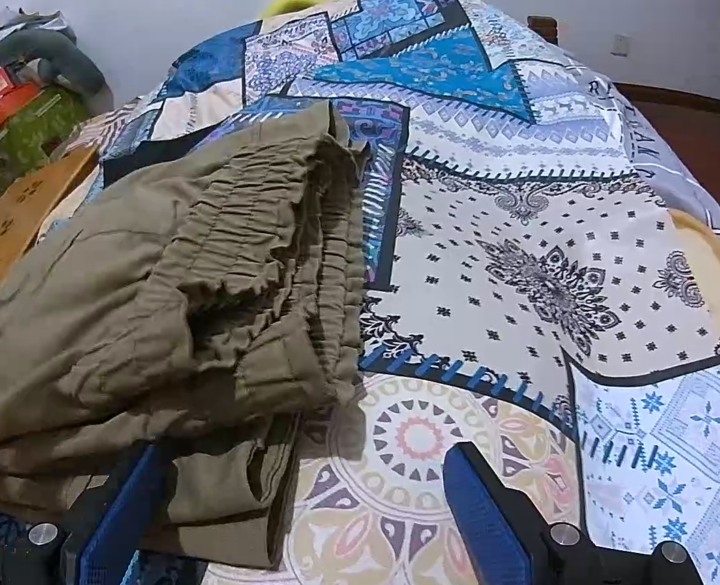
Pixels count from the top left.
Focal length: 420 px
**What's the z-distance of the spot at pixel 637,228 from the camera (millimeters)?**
about 256 mm

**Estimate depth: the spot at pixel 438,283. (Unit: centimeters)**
about 19.9 cm

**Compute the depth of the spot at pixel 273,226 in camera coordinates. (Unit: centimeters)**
about 14.7 cm

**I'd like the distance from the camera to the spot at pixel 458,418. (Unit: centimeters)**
about 13.6 cm

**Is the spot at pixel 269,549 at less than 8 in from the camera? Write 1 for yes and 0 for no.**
1

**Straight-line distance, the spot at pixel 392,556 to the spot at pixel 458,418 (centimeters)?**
about 5.4 cm

